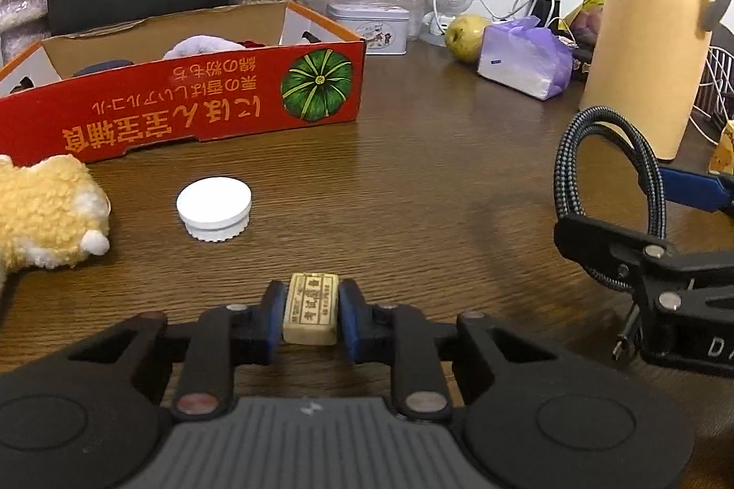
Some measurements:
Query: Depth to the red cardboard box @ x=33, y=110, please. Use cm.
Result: The depth is 22.2 cm.
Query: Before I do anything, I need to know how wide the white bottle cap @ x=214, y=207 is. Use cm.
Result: I'd estimate 3.9 cm.
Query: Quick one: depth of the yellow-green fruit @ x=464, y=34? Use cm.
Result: 45.9 cm or so.
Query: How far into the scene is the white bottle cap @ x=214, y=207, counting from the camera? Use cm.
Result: Approximately 20.0 cm.
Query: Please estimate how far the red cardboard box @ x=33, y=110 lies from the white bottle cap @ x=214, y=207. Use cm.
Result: They're about 16.3 cm apart.
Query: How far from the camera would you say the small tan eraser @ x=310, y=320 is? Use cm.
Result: Depth: 12.5 cm.
